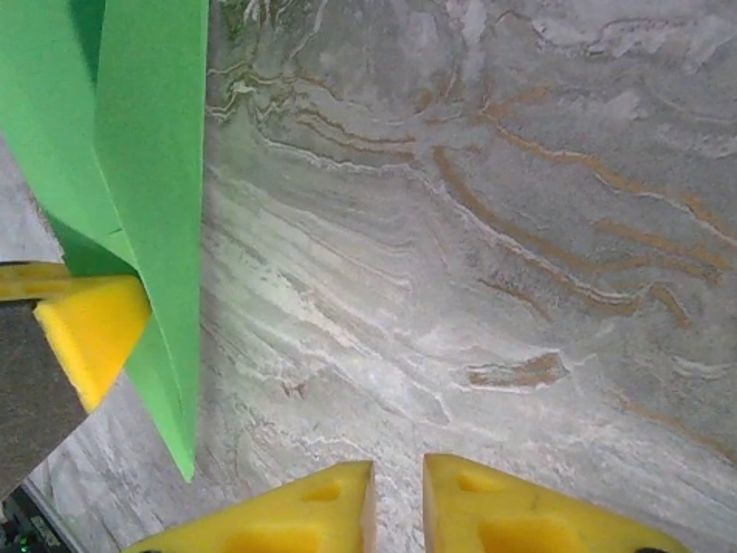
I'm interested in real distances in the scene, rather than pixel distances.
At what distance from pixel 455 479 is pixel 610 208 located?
0.054 m

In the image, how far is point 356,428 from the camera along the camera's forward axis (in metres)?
0.166

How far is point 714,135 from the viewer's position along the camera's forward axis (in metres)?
0.089

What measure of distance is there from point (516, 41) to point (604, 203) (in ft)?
0.115

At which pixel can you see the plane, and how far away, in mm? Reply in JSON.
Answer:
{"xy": [129, 87], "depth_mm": 181}

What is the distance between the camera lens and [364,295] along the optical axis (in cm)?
15.5

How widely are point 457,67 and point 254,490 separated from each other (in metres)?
0.159

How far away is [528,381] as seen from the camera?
0.122 metres

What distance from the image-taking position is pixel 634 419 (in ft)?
0.351

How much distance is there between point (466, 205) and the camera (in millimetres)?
126

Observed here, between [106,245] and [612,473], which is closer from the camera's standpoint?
[612,473]

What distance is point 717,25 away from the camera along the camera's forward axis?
8.7 cm

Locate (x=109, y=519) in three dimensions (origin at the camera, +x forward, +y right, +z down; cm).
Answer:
(33.9, -14.2, 13.3)

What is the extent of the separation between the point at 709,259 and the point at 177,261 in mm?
153

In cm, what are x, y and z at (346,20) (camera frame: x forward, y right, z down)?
(14.3, -0.5, -6.1)

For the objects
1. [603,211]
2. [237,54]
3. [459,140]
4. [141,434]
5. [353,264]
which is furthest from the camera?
[141,434]

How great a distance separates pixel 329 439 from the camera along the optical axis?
0.176 meters

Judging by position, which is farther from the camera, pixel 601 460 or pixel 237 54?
pixel 237 54
